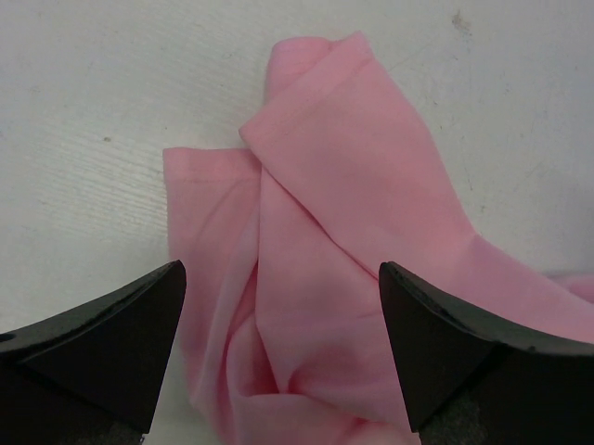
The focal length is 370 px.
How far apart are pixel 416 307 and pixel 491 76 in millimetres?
234

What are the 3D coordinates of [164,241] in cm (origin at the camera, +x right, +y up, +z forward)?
(-7.2, -0.8, 20.2)

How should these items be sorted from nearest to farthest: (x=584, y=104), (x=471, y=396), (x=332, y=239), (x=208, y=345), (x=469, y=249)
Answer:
(x=471, y=396), (x=208, y=345), (x=332, y=239), (x=469, y=249), (x=584, y=104)

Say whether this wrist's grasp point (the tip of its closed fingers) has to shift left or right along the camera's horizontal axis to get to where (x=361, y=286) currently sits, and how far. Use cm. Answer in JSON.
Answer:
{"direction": "right", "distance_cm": 4.3}

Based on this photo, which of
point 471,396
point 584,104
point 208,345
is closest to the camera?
point 471,396

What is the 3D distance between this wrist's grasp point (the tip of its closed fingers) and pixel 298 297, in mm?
56

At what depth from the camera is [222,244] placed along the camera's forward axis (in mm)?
208

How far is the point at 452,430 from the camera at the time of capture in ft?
0.27

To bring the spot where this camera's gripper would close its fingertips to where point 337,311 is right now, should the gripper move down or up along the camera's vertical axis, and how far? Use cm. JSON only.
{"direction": "down", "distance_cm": 3.0}

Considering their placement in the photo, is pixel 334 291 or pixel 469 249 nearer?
pixel 334 291

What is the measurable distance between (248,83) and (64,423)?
19.4 cm

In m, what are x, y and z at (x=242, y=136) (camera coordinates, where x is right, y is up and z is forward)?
(-0.029, 0.051, 0.205)

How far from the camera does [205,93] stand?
0.21m

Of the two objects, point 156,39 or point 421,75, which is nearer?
point 156,39

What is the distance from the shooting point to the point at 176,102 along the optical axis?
208 mm

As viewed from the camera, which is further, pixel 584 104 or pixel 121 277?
pixel 584 104

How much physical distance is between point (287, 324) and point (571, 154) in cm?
25.6

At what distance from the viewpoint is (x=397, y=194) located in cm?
23.3

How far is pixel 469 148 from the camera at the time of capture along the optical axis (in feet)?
0.84

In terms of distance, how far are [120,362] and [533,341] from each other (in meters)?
0.10

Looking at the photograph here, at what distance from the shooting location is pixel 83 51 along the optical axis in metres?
0.20

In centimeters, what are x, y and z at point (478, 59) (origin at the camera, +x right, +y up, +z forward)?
(13.3, 12.1, 26.2)

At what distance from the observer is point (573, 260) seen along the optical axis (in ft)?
0.89

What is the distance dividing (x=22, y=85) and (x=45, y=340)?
17.9cm

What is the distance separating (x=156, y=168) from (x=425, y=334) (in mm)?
166

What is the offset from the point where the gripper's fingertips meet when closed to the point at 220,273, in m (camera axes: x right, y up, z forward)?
(-0.037, -0.009, 0.055)

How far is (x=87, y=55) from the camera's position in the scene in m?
0.20
